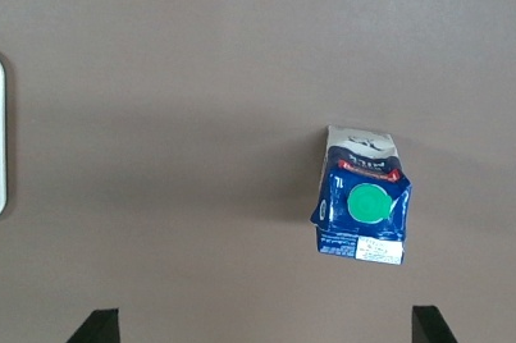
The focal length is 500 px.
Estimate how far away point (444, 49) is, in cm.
58.3
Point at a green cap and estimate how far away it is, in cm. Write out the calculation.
Pixel: (368, 202)
Endpoints: (347, 203), (392, 203)
Size in pixels = 392 - 347 = 45 px
Physical size ~ 3.6 cm
Depth = focal length * physical size / size in pixels = 500 * 3.6 / 45 = 40.0 cm
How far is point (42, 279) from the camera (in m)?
0.644
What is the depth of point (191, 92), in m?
0.600
